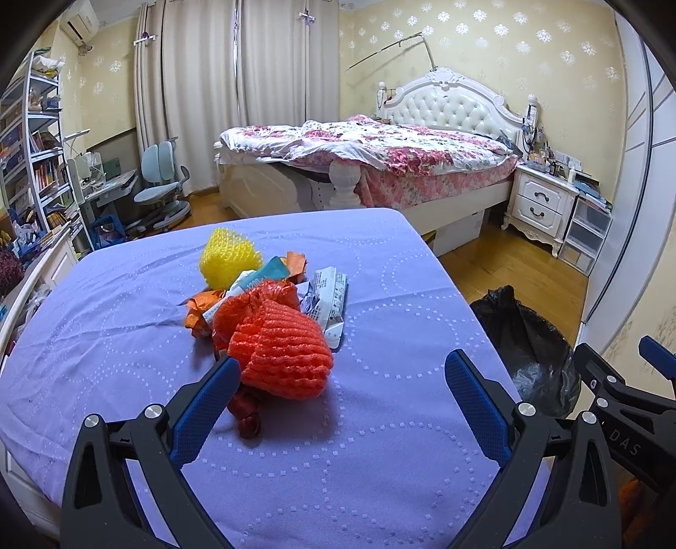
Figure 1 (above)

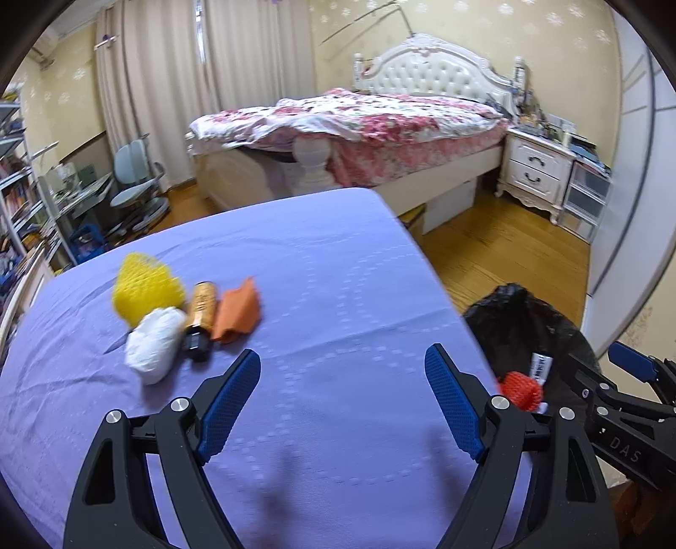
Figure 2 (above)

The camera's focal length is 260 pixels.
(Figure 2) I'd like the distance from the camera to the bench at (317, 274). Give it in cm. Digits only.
23.0
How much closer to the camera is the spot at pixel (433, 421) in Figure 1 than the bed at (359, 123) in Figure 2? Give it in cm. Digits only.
48.1
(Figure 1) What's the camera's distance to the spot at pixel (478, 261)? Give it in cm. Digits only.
139.7
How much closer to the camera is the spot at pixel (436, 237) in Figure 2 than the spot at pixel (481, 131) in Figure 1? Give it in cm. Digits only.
53.0
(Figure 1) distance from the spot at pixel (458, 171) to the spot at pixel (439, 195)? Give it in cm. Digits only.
16.0
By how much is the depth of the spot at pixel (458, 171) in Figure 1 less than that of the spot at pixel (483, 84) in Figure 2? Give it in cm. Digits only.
37.0
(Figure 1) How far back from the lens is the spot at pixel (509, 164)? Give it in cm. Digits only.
136.1
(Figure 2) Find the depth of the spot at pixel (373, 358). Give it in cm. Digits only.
16.4
